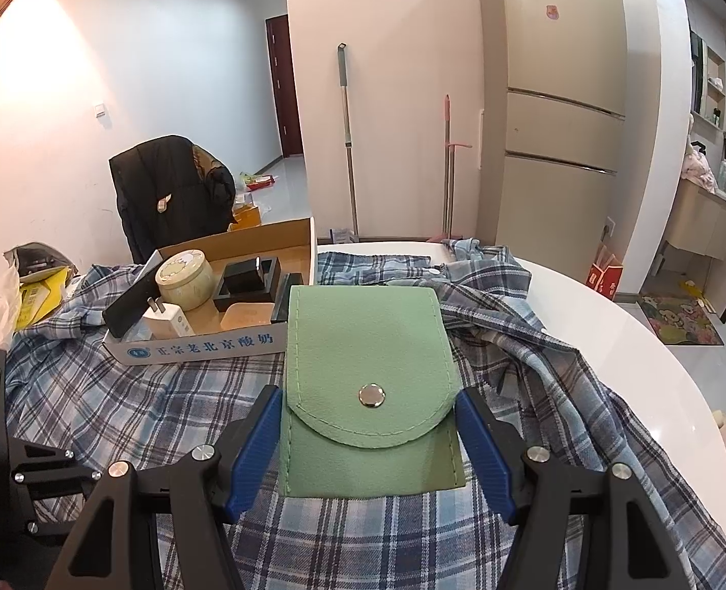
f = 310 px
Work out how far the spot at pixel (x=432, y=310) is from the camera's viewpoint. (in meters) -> Roughly 0.143 meters from the viewpoint.
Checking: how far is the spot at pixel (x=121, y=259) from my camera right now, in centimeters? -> That's 162.8 centimeters.
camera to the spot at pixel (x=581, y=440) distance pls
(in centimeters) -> Approximately 15.1 centimeters.
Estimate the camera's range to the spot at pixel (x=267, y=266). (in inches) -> That's 14.4 inches.
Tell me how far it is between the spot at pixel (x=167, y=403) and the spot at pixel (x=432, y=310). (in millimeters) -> Around 251 millimeters.
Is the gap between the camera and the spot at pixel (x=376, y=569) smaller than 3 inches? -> No.
